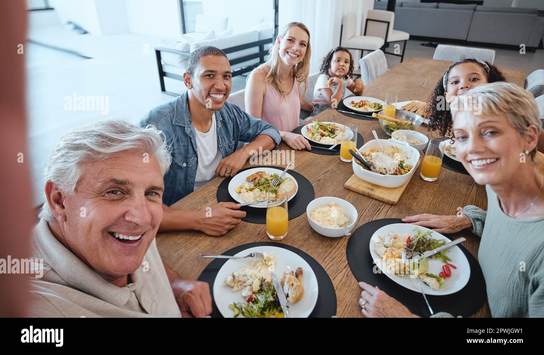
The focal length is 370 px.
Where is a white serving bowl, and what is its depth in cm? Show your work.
Pixel: (386, 177)
Edges: (353, 172), (419, 157)
Size in pixels = sqrt((419 - 353)^2 + (172 - 157)^2) = 68 px
Real size: about 23.9 cm
Distance from the camera = focal length * real size / size in pixels = 370 * 23.9 / 68 = 130.0 cm
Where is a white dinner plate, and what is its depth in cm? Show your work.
Pixel: (279, 267)
Edges: (213, 283), (316, 280)
Size in pixels = sqrt((316 - 213)^2 + (283 - 280)^2) = 103 px
Real size: about 25.5 cm
Distance from the camera = focal length * real size / size in pixels = 370 * 25.5 / 103 = 91.6 cm
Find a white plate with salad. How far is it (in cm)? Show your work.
Pixel: (265, 289)
Edges: (213, 289), (316, 281)
Size in pixels = sqrt((316 - 213)^2 + (289 - 281)^2) = 103 px
Real size: about 25.0 cm
Distance from the camera = focal length * real size / size in pixels = 370 * 25.0 / 103 = 89.8 cm
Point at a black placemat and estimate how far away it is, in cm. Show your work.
Pixel: (408, 296)
Edges: (346, 248), (481, 307)
Size in pixels = sqrt((481 - 346)^2 + (307 - 248)^2) = 147 px
Real size: about 36.8 cm
Distance from the camera = focal length * real size / size in pixels = 370 * 36.8 / 147 = 92.6 cm
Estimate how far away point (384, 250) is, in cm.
99.2
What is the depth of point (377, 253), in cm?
99.6
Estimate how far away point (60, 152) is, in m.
0.742
